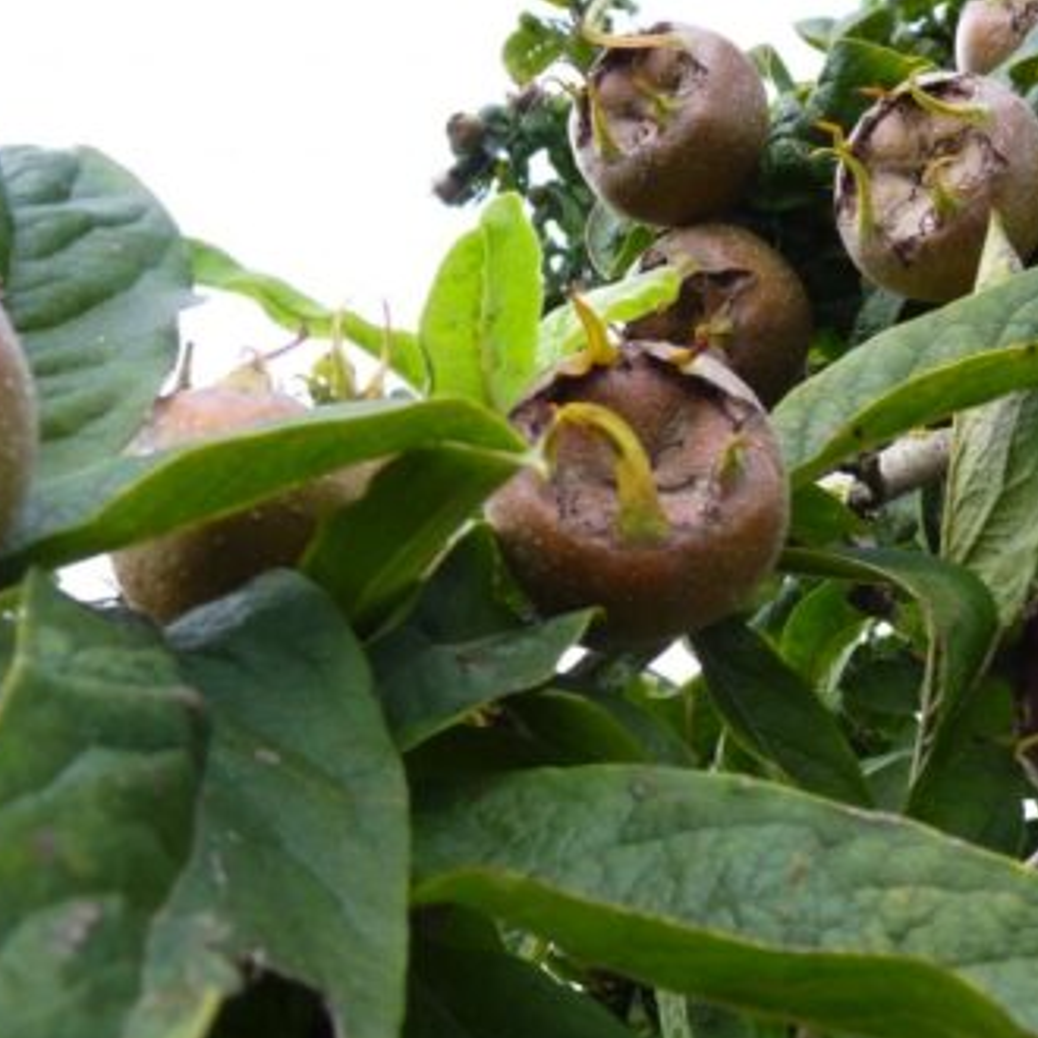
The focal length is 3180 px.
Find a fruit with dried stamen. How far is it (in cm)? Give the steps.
Position in the image: (643, 492)
Opposite edges: (630, 646), (655, 344)
Span in pixels = √((655 − 630)² + (646 − 344)²) = 303 px
True span ≈ 4.3 cm
Depth = focal length × true span ÷ span in pixels = 3180 × 4.3 ÷ 303 = 45.1 cm
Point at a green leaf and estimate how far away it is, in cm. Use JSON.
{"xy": [888, 948], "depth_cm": 35.7}
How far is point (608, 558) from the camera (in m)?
0.449
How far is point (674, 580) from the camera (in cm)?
45.1
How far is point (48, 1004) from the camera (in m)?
0.299
